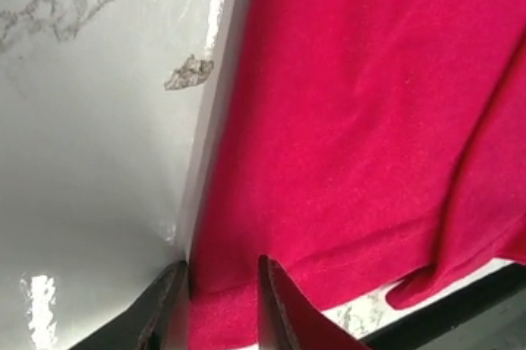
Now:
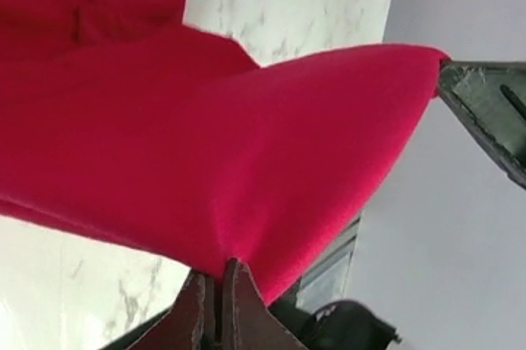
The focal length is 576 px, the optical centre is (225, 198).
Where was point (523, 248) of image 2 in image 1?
out of view
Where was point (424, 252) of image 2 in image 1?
out of view
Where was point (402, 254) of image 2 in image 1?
out of view
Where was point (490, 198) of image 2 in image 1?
out of view
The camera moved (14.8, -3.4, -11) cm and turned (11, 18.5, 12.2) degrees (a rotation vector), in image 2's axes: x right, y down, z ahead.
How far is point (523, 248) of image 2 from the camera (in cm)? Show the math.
In image 1: out of view, so can't triangulate
Estimated depth ~ 76.5 cm
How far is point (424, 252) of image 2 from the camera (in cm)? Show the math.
In image 1: out of view, so can't triangulate
Estimated depth ~ 84.6 cm
